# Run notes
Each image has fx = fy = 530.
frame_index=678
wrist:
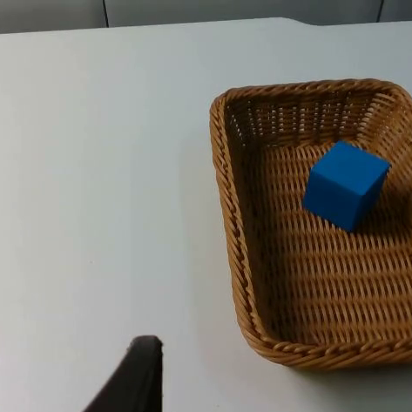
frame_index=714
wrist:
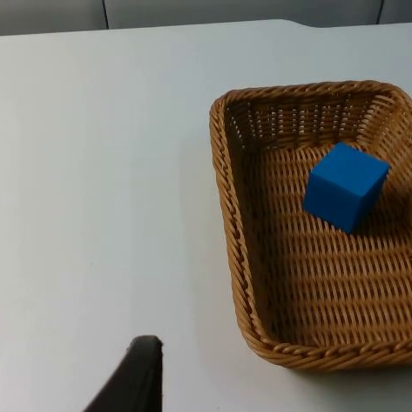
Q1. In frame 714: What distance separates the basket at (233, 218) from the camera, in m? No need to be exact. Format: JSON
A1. {"value_m": 0.44}

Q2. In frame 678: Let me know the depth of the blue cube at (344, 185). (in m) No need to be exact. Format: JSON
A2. {"value_m": 0.46}

